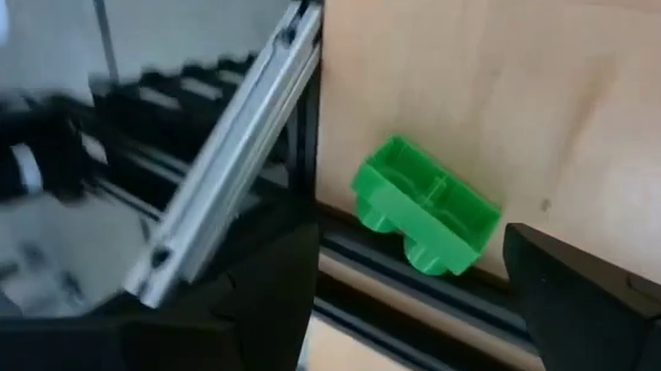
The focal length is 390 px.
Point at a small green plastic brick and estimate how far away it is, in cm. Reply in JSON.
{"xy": [425, 208], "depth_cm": 16.5}
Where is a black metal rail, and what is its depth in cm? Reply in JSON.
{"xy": [384, 253], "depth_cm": 20.3}
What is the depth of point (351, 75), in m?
0.19
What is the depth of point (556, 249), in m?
0.09
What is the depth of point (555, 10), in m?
0.14
